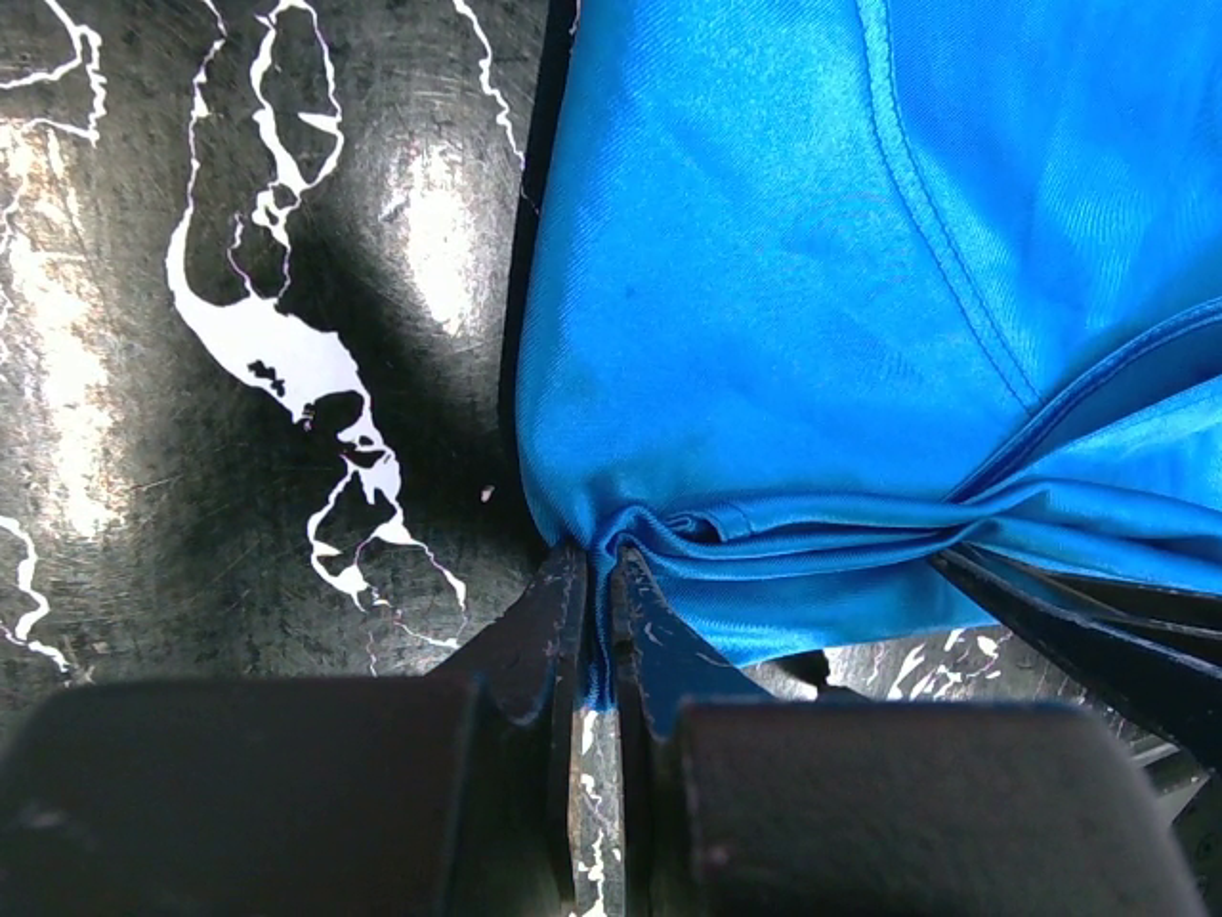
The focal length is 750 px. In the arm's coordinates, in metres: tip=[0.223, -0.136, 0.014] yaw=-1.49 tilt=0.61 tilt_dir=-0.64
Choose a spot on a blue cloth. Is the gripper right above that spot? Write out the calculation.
Blue cloth: at (875, 281)
Where the gripper would land: (604, 562)
Error right in the image ≈ 0.063 m
Error up in the image ≈ 0.051 m
Image right, in the arm's axes = (cos(yaw), sin(yaw)) = (cos(-1.49), sin(-1.49)) = (0.081, -0.997)
Image up, in the arm's axes = (-sin(yaw), cos(yaw)) = (0.997, 0.081)
Move = error right * image right + error up * image up = 0.063 * (0.081, -0.997) + 0.051 * (0.997, 0.081) = (0.056, -0.059) m
Goal = tip + move = (0.223, -0.136) + (0.056, -0.059) = (0.279, -0.195) m
Distance to move = sqrt(0.056^2 + (-0.059)^2) = 0.081 m
Lined up (within 0.02 m)? 0.081 >= 0.02, so no
